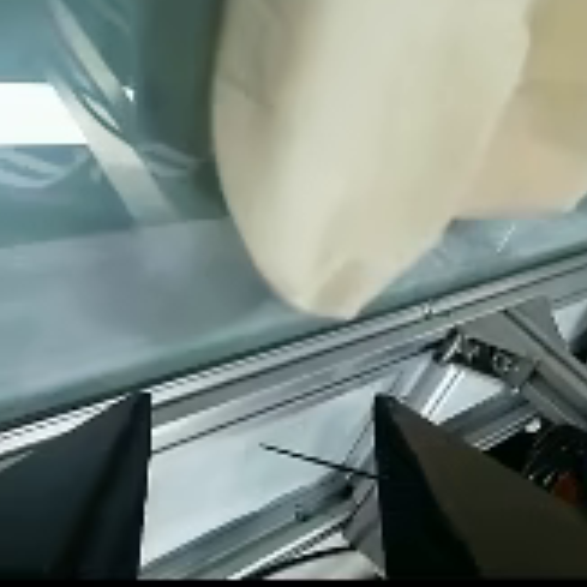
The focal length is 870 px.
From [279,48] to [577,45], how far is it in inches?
4.43

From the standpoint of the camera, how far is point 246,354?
0.277 metres

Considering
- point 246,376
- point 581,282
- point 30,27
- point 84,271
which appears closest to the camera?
point 30,27

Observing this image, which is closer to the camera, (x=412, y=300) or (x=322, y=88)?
(x=322, y=88)

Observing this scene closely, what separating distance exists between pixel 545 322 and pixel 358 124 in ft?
0.685

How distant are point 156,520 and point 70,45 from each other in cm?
20.9

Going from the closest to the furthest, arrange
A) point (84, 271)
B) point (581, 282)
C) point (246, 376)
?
point (84, 271) < point (246, 376) < point (581, 282)

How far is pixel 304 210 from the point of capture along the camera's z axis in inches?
8.09

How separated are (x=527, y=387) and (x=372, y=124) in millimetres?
192

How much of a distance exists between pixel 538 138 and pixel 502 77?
34mm

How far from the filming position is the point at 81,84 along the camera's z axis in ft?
0.529

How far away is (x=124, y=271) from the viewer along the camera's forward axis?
8.18 inches

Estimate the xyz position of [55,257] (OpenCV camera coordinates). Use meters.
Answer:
(-0.052, -0.008, 0.188)

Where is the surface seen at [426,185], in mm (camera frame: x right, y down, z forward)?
(36, -29, 235)

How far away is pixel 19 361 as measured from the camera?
204 mm

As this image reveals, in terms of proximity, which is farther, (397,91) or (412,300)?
(412,300)

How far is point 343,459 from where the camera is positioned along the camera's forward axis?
16.30 inches

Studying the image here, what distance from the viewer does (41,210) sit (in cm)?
17.6

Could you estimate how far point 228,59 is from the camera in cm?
17.8

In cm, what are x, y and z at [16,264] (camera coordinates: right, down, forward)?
(-5.9, -0.6, 18.2)

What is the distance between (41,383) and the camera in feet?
0.707

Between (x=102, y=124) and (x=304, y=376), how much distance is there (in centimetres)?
15.7
